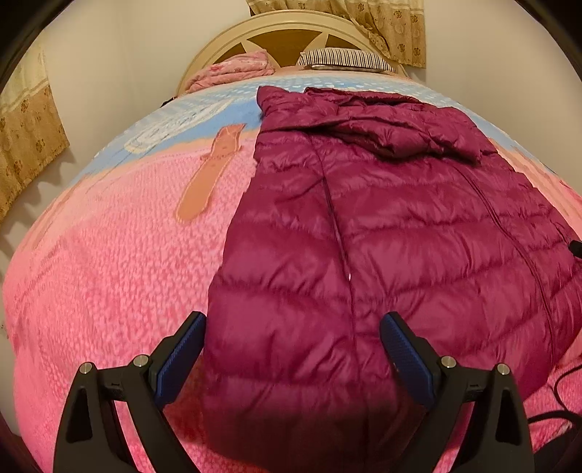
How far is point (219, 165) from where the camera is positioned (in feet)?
0.853

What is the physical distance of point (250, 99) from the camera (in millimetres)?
507

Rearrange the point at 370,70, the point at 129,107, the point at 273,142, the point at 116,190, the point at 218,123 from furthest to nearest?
the point at 129,107 → the point at 370,70 → the point at 218,123 → the point at 116,190 → the point at 273,142

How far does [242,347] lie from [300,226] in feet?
0.275

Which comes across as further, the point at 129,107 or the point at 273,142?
the point at 129,107

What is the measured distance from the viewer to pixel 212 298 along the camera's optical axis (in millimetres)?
110

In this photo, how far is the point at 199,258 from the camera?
0.508ft

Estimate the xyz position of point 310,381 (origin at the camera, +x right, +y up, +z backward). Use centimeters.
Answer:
(0.8, -5.9, -8.9)

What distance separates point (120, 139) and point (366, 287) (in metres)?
0.914

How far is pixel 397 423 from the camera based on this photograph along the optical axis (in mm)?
73

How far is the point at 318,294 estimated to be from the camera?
0.384 ft

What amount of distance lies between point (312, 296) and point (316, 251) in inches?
1.17

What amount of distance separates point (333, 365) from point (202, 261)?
0.113 m

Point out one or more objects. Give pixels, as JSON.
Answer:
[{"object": "headboard", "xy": [291, 32]}, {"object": "striped pillow", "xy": [346, 58]}]

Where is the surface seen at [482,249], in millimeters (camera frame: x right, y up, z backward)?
(136, 1, -118)

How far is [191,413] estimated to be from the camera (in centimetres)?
8.3

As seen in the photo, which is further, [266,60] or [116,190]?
[266,60]

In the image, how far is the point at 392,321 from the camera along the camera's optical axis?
0.095 m
